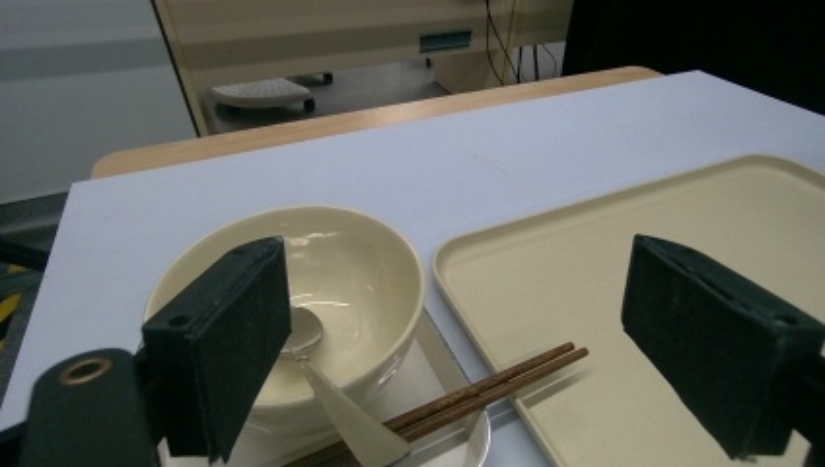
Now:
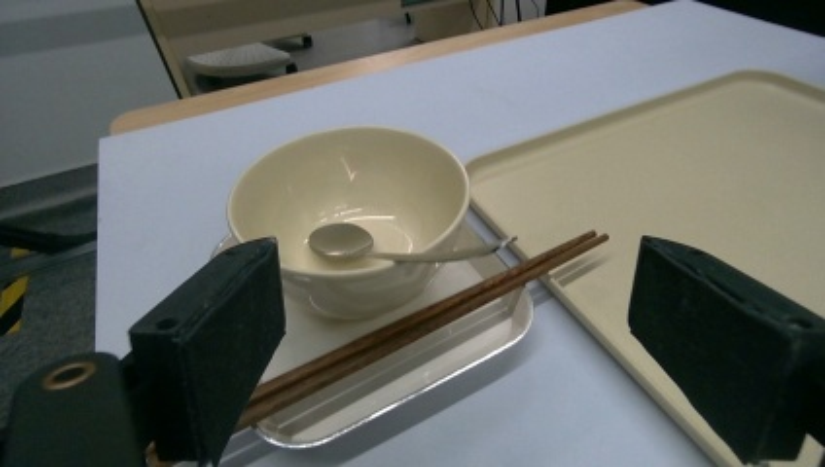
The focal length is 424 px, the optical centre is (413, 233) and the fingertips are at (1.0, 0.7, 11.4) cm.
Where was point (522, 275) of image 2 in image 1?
[482, 395]
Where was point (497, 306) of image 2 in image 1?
[452, 428]
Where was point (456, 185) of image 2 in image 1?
[412, 283]
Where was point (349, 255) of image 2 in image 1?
[294, 354]
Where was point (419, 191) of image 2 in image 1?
[377, 283]
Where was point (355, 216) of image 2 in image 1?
[308, 301]
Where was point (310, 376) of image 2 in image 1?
out of view
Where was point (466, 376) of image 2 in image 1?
out of view
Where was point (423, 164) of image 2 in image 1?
[382, 253]
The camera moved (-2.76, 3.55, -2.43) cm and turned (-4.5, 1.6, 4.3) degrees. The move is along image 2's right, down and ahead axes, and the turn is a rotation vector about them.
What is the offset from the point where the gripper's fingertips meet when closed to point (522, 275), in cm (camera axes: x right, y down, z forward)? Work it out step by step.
Match in image 1: (482, 395)
Lens distortion: small
Without the rotation = (482, 395) rotated by (4.5, -1.6, -4.3) degrees = (479, 352)
Disparity in y = 352 − 275 = 77 px
Pixels from centre = 352 − 233 = 119 px
Depth = (focal length × move down − pixels from centre × move ahead) ÷ disparity = (424 × 3.55 − 119 × (-2.43)) ÷ 77 = (1505.2 − (-289.17)) ÷ 77 = 1794.37 ÷ 77 = 23.3 cm
Right of the camera = (x − centre x) × depth ÷ focal length = (522 − 413) × 23.3 ÷ 424 = 6.0 cm
Down from the camera = (y − centre y) × depth ÷ focal length = (275 − 233) × 23.3 ÷ 424 = 2.3 cm
From the fingertips = (right, down, depth) − fingertips = (6.0, 2.3, 23.3) − (1.0, 0.7, 11.4) = (5.0, 1.6, 11.9) cm
Between the fingers? no
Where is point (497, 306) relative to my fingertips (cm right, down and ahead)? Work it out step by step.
Match in image 1: (452, 428)
Lens distortion: small
Without the rotation = (452, 428) rotated by (4.5, -1.6, -4.3) degrees = (452, 386)
Disparity in y = 386 − 306 = 80 px
Pixels from centre = 386 − 233 = 153 px
Depth = (focal length × move down − pixels from centre × move ahead) ÷ disparity = (424 × 3.55 − 153 × (-2.43)) ÷ 80 = (1505.2 − (-371.79)) ÷ 80 = 1876.99 ÷ 80 = 23.5 cm
Right of the camera = (x − centre x) × depth ÷ focal length = (497 − 413) × 23.5 ÷ 424 = 4.7 cm
Down from the camera = (y − centre y) × depth ÷ focal length = (306 − 233) × 23.5 ÷ 424 = 4.0 cm
From the fingertips = (right, down, depth) − fingertips = (4.7, 4.0, 23.5) − (1.0, 0.7, 11.4) = (3.7, 3.3, 12.1) cm
Between the fingers? no
